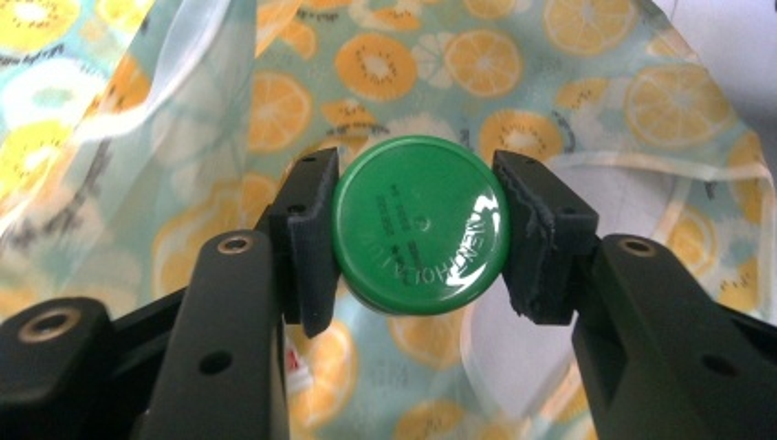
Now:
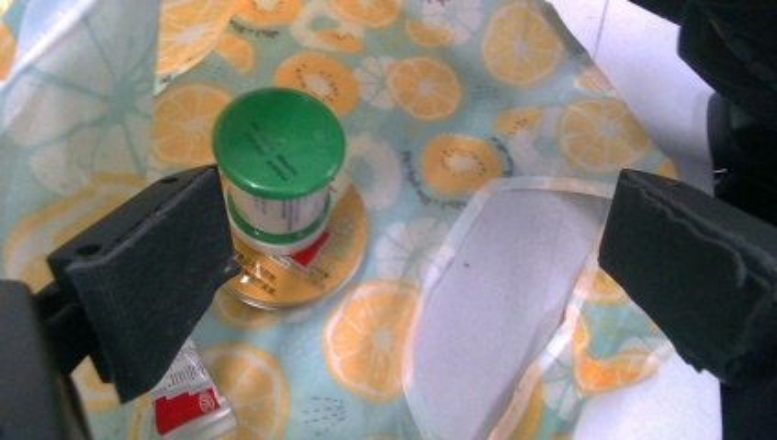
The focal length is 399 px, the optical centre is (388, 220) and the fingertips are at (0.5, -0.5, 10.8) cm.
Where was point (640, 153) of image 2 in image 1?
[719, 125]
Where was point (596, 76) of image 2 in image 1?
[673, 40]
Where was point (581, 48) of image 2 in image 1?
[657, 10]
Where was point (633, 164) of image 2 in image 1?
[709, 138]
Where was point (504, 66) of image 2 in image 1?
[569, 35]
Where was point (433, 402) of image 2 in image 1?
[490, 371]
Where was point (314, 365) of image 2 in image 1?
[380, 334]
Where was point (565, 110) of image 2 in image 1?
[635, 81]
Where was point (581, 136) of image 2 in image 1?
[652, 108]
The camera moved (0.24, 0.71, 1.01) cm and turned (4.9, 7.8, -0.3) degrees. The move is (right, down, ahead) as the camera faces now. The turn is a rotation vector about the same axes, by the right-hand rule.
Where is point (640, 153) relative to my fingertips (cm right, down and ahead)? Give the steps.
In image 1: (719, 125)
Lens distortion: small
Without the rotation = (719, 125) rotated by (-4.9, -7.8, 0.3) degrees = (632, 169)
Parallax in y = 169 - 153 = 16 px
Pixels from centre = 169 - 220 = -51 px
Depth = (focal length * move down - pixels from centre * move ahead) / parallax = (399 * 0.71 - (-51) * 1.01) / 16 = (283.29 - (-51.51)) / 16 = 334.8 / 16 = 20.9 cm
Right of the camera = (x - centre x) * depth / focal length = (640 - 388) * 20.9 / 399 = 13.2 cm
Down from the camera = (y - centre y) * depth / focal length = (153 - 220) * 20.9 / 399 = -3.5 cm
Offset = (right, down, depth) - fingertips = (13.2, -3.5, 20.9) - (0.5, -0.5, 10.8) = (12.7, -3.0, 10.1) cm
Between the fingers? no
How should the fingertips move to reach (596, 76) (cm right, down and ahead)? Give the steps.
In image 1: (673, 40)
Lens distortion: small
Without the rotation = (673, 40) rotated by (-4.9, -7.8, 0.3) degrees = (591, 93)
Parallax in y = 93 - 76 = 17 px
Pixels from centre = 93 - 220 = -127 px
Depth = (focal length * move down - pixels from centre * move ahead) / parallax = (399 * 0.71 - (-127) * 1.01) / 17 = (283.29 - (-128.27)) / 17 = 411.56 / 17 = 24.2 cm
Right of the camera = (x - centre x) * depth / focal length = (596 - 388) * 24.2 / 399 = 12.6 cm
Down from the camera = (y - centre y) * depth / focal length = (76 - 220) * 24.2 / 399 = -8.7 cm
Offset = (right, down, depth) - fingertips = (12.6, -8.7, 24.2) - (0.5, -0.5, 10.8) = (12.1, -8.2, 13.4) cm
Between the fingers? no
